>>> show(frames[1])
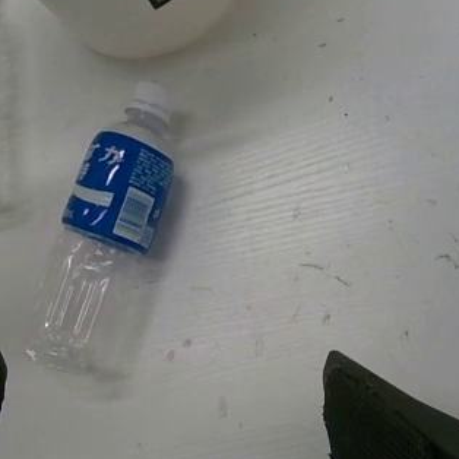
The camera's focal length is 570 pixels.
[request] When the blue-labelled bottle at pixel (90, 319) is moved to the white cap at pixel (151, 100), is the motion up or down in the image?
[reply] up
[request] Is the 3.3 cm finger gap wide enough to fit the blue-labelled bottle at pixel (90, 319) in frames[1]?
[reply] No.
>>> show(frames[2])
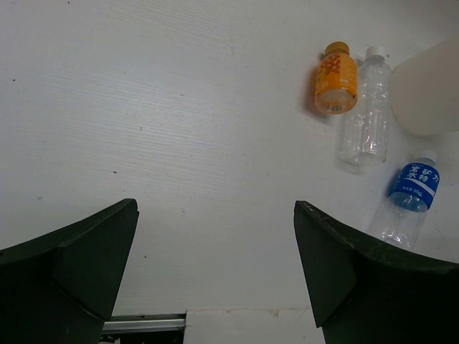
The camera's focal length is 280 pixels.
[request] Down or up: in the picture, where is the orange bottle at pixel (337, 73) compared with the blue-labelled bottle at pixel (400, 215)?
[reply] up
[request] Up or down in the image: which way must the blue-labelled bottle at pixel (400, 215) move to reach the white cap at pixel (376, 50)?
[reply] up
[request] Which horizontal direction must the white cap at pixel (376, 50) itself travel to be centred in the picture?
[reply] left
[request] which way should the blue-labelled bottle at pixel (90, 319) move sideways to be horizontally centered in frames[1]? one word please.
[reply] right
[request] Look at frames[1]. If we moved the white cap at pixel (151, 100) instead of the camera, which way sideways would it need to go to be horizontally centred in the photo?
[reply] right
